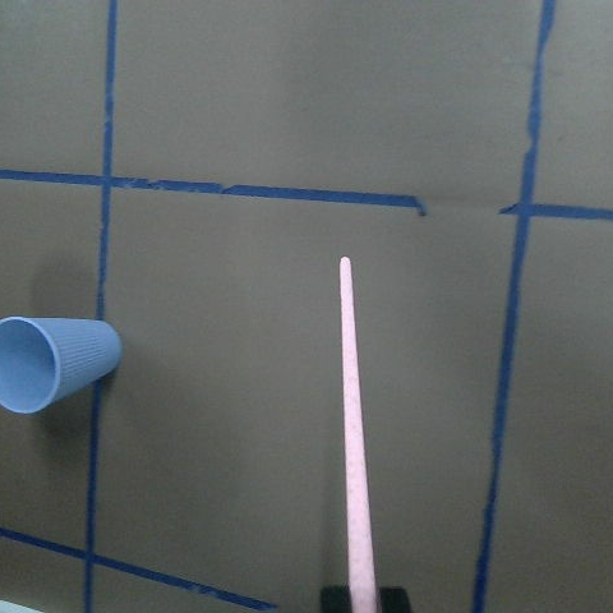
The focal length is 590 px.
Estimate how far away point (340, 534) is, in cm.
53.7
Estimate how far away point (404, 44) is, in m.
0.492
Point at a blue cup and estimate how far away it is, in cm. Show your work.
Pixel: (36, 360)
Edge pixels: (50, 318), (50, 402)
Size in pixels = 402 − 318 = 84 px
Physical size ≈ 7.3 cm
Depth = focal length × physical size / size in pixels = 590 × 7.3 / 84 = 51.3 cm
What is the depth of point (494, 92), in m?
0.473
